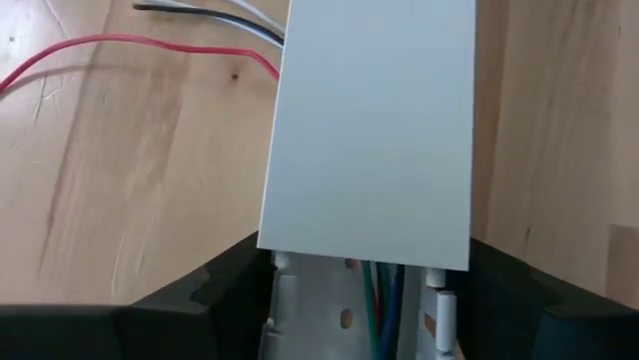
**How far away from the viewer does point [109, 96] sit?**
12.6 cm

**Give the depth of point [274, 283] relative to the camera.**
8.4 cm

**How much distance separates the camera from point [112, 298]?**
11.9 cm

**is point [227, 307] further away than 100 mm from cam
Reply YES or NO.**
NO

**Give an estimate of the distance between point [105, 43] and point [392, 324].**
14.9 cm

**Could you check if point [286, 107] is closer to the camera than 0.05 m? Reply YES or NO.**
NO

